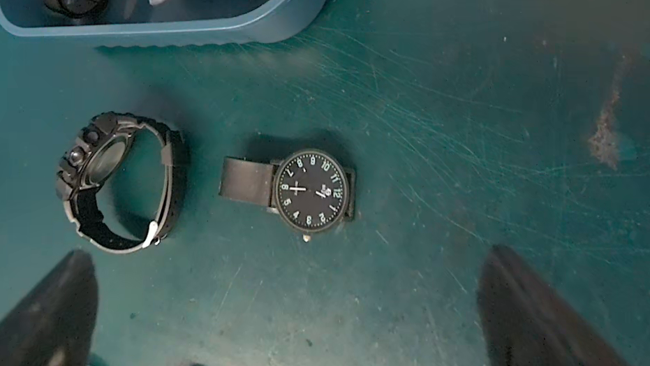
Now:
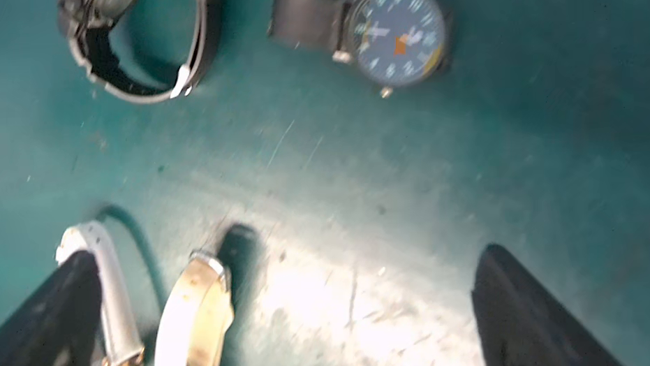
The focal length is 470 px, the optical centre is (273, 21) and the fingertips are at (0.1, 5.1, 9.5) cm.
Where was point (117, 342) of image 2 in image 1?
out of view
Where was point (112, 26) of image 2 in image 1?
[99, 188]
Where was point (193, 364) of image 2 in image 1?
out of view
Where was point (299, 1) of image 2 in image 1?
[240, 165]
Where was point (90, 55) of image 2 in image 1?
[79, 214]
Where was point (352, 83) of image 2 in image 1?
[283, 231]
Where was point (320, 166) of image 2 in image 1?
[261, 306]
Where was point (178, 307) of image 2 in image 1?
out of view
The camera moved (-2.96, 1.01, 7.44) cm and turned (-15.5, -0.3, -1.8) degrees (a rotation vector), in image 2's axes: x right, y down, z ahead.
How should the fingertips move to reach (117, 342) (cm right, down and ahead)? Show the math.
In image 1: out of view, so can't triangulate
Depth by eye ≈ 20.9 cm
Right of the camera ≈ -7.0 cm
Down from the camera ≈ 13.4 cm
Offset = (right, down, depth) - fingertips = (-7.0, 13.4, 20.9) - (0.1, 5.1, 9.5) = (-7.1, 8.3, 11.4) cm
Would the fingertips close on that exact spot? no
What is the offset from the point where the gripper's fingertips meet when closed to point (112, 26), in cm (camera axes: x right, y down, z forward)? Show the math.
In image 1: (99, 188)
Lens distortion: small, but non-square pixels can throw off triangulation
Depth by eye ≈ 25.2 cm
Right of the camera = (x - centre x) · depth / focal length = (112 - 273) · 25.2 / 470 = -8.6 cm
Down from the camera = (y - centre y) · depth / focal length = (26 - 21) · 25.2 / 470 = 0.3 cm
Offset = (right, down, depth) - fingertips = (-8.6, 0.3, 25.2) - (0.1, 5.1, 9.5) = (-8.7, -4.8, 15.7) cm
Would the fingertips close on that exact spot? no
